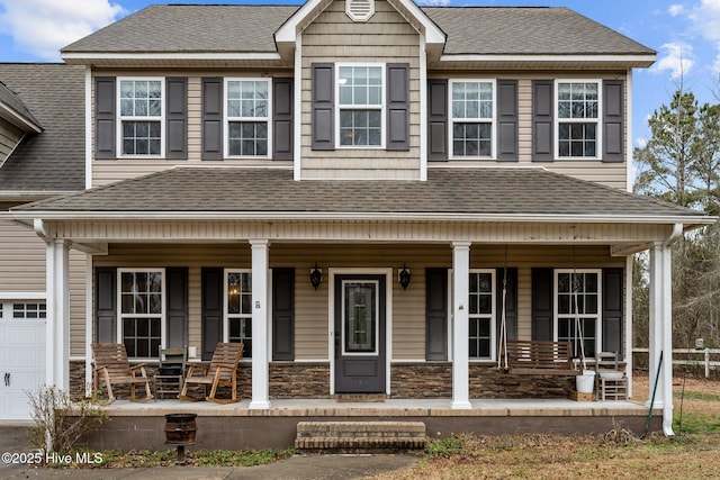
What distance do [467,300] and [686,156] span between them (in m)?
16.3

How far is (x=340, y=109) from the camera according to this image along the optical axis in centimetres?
1088

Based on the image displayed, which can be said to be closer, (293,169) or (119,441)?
(119,441)

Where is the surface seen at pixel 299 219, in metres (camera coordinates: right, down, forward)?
(-0.81, -0.27, 9.41)

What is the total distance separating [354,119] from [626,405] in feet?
19.1

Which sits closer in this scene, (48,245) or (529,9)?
(48,245)

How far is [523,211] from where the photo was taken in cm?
942

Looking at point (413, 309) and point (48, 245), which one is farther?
point (413, 309)

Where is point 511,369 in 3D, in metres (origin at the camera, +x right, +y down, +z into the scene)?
(2.23, 1.90, 10.32)

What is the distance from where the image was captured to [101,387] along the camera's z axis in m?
11.1

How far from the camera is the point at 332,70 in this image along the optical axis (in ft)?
35.6

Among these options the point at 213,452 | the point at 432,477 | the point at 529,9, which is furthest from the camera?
the point at 529,9

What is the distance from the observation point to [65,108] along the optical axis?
13.8 metres

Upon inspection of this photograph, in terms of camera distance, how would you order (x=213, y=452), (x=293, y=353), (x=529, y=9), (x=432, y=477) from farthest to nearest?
(x=529, y=9) → (x=293, y=353) → (x=213, y=452) → (x=432, y=477)

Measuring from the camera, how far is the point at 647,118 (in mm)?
24297

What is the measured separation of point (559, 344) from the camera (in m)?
10.8

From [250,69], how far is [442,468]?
6.88 metres

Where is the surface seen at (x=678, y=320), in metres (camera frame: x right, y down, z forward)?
(9.43, 2.40, 20.73)

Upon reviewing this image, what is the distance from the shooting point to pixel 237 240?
9.64m

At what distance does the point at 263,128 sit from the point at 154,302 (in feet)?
11.0

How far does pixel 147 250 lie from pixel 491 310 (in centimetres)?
563

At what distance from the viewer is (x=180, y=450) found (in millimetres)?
8906

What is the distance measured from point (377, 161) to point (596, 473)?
17.8 feet
